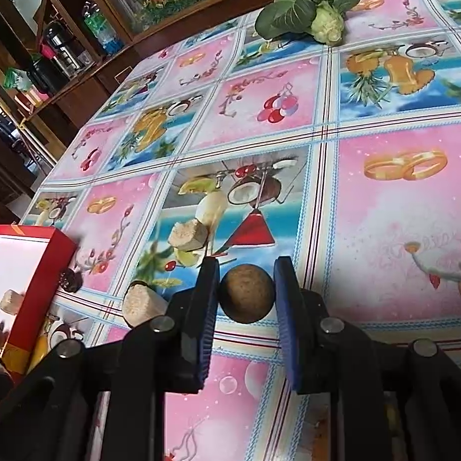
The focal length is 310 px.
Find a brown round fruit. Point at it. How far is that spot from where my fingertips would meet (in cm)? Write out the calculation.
Where the fingertips would meet: pixel (246, 274), depth ≈ 12.9 cm
Brown round fruit: pixel (246, 294), depth ≈ 11.2 cm
Forward = object depth - fingertip depth = 11.2 - 12.9 = -1.7 cm
Right of the fingertips ≈ 0.0 cm
Down from the fingertips ≈ 0.3 cm
Total distance = √(forward² + right² + down²) = √((-1.7)² + 0.0² + 0.3²) = 1.7 cm
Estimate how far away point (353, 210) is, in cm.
16.8
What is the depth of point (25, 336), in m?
0.201
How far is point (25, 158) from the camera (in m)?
3.162
